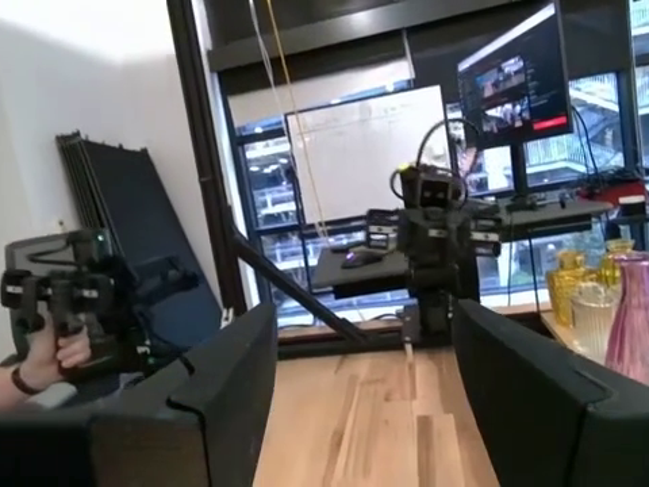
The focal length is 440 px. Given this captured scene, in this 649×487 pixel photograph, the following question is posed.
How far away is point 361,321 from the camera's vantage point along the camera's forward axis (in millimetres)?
973

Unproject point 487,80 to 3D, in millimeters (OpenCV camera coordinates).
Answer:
(510, -510, 1363)

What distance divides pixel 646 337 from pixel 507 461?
407 mm

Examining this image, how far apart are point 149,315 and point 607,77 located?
3.590 meters

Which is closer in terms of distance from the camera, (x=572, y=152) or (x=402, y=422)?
(x=402, y=422)

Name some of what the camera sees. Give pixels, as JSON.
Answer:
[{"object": "control handle", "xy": [62, 325]}]

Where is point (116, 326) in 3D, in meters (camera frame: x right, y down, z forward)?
(-0.422, 0.169, 0.890)

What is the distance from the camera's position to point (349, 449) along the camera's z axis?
0.501m

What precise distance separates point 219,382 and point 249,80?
3.678 metres

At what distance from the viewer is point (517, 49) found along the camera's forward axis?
1.194 m

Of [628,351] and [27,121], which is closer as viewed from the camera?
[628,351]

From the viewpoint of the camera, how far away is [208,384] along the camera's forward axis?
64 millimetres

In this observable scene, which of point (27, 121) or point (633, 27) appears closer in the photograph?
point (27, 121)

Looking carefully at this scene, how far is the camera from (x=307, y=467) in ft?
1.573

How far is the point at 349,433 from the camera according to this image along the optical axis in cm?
53.2

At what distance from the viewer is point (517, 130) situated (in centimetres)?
126.3

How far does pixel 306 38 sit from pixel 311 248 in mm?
1590

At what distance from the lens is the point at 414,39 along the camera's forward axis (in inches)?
123.20
